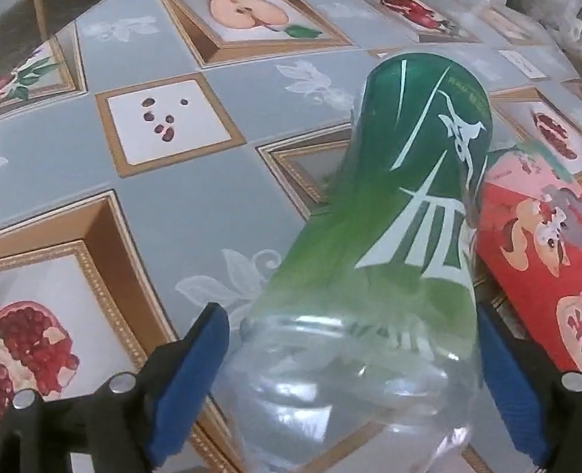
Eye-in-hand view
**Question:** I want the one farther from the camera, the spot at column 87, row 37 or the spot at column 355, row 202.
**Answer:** the spot at column 87, row 37

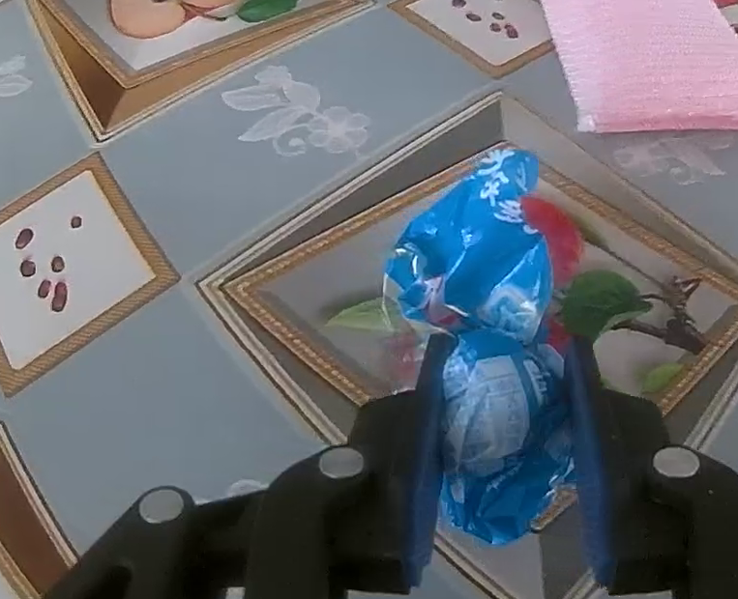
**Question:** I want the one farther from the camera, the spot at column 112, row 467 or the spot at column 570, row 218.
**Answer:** the spot at column 570, row 218

